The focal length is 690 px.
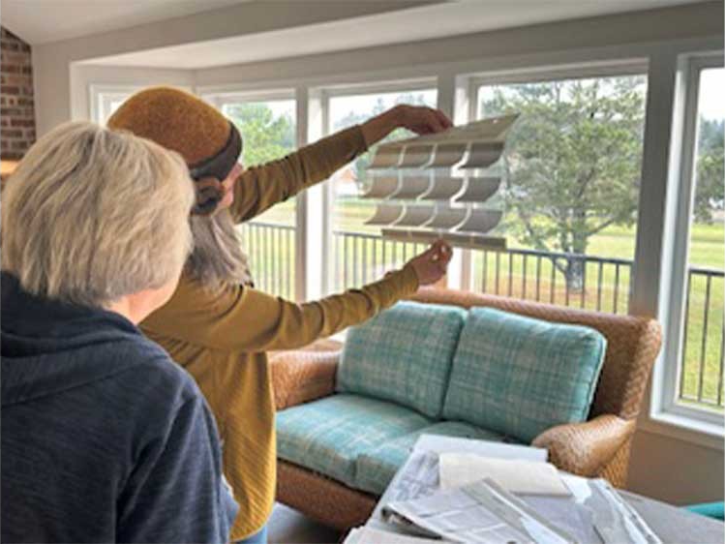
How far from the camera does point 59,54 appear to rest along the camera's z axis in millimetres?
4423

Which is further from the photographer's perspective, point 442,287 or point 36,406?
point 442,287

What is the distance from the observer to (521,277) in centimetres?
332

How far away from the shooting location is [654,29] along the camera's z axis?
2613mm

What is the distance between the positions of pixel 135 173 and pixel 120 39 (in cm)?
361

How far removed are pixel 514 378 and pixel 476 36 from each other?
1555 mm

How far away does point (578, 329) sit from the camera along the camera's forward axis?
260 centimetres

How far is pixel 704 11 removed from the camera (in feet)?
8.15

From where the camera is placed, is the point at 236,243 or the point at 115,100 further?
the point at 115,100

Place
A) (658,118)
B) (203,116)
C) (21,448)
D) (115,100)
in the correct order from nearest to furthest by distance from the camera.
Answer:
(21,448) → (203,116) → (658,118) → (115,100)

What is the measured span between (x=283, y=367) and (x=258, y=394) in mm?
1707

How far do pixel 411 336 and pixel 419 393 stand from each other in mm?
248

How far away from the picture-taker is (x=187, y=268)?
1.24 meters

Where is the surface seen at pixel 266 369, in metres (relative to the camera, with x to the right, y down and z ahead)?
(-0.20, 0.20, 1.40)

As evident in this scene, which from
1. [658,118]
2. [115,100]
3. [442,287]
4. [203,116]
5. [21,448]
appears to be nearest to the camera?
[21,448]

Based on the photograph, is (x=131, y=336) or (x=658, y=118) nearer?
(x=131, y=336)

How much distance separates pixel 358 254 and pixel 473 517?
287 centimetres

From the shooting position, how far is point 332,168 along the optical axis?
5.81 ft

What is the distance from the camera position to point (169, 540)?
2.43 ft

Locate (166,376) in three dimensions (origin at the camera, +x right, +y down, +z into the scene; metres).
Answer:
(-0.21, 0.11, 0.74)

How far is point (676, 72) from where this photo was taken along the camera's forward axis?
2.58 m

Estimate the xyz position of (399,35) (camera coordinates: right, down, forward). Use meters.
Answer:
(0.17, -1.11, 3.20)

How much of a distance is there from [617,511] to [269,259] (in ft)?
11.2
